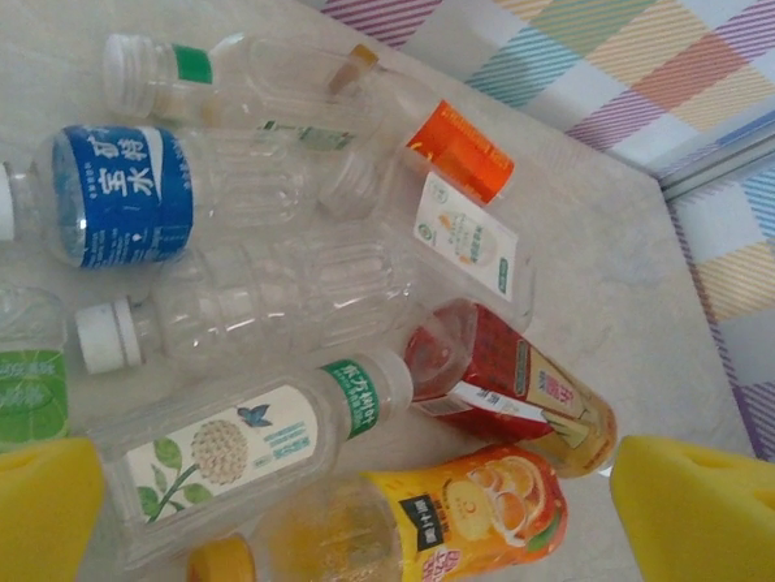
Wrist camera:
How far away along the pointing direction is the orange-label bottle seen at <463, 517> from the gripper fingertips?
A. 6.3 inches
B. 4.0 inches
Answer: B.
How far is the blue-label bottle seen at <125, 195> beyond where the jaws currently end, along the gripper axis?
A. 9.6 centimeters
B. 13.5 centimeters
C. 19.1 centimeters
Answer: B.
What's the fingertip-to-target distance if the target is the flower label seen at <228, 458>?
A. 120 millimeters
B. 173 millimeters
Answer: A.
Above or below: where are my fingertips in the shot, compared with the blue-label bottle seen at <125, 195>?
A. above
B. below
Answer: B.
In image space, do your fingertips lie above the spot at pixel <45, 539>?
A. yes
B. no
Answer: A.
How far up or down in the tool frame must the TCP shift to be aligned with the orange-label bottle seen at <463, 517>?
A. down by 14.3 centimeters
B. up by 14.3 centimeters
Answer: A.
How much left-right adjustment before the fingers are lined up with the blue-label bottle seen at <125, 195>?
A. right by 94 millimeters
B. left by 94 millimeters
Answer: B.
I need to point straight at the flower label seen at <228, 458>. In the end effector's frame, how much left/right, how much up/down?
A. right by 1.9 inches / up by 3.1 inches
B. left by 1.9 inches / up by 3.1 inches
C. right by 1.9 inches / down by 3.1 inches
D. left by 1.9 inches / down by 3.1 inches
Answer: D.
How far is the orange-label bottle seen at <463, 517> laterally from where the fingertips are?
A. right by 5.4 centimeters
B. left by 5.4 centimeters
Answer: A.
